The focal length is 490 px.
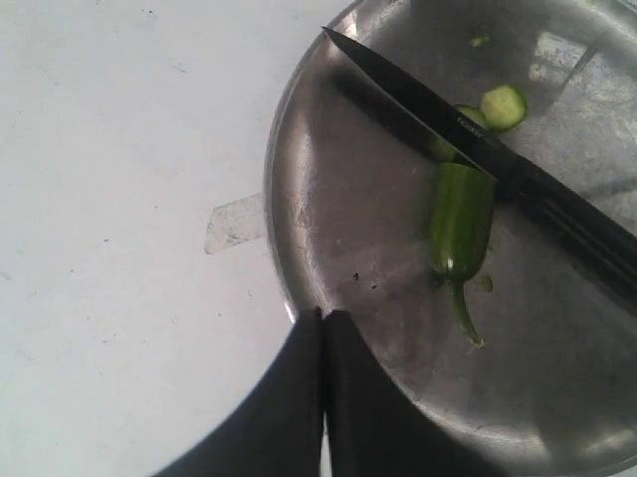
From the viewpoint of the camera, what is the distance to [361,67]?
0.25 metres

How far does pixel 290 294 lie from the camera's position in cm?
22.8

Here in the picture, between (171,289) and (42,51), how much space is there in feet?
0.43

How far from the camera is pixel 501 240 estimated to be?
248mm

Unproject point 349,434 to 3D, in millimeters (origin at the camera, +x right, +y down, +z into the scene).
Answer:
(5, 30, 69)

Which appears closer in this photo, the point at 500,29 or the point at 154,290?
the point at 154,290

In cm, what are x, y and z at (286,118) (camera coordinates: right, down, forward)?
(-1.5, -4.8, 24.3)

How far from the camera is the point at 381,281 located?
237 millimetres

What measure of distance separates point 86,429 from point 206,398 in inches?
1.99

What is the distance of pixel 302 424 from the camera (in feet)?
0.23

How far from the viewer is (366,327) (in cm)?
23.2

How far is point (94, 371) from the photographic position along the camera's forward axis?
0.21 metres

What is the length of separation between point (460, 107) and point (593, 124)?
75 mm

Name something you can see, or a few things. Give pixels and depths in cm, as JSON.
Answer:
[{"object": "blade", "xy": [428, 104], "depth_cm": 24.9}]

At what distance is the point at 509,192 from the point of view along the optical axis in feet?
0.82

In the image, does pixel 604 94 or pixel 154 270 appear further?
pixel 604 94

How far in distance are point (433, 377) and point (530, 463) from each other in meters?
0.06
